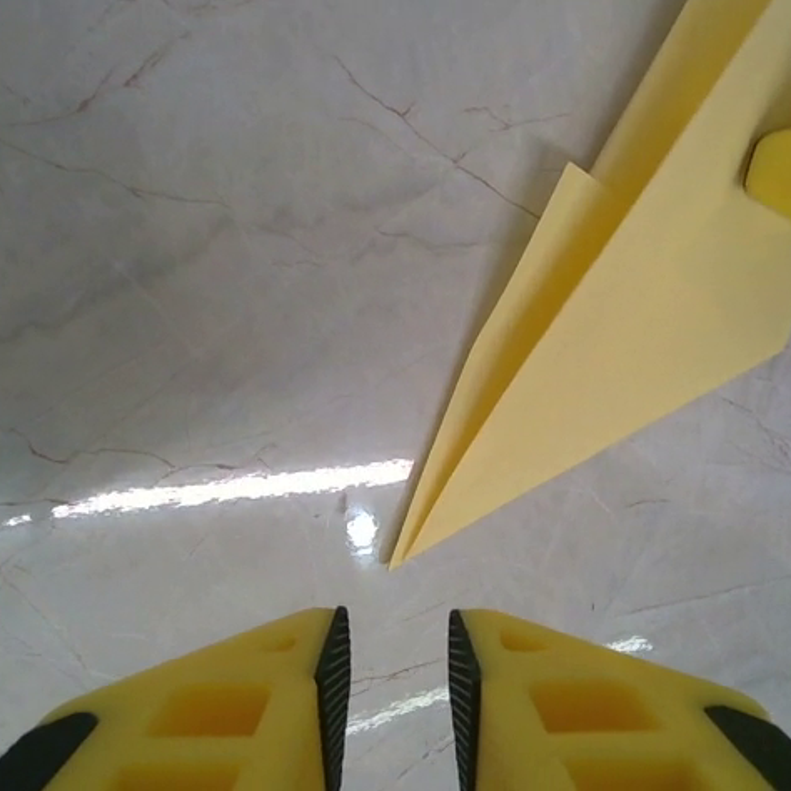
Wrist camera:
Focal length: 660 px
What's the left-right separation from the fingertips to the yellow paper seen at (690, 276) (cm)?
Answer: right by 7.7 cm
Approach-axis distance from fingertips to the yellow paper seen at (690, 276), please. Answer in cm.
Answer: approx. 9.9 cm
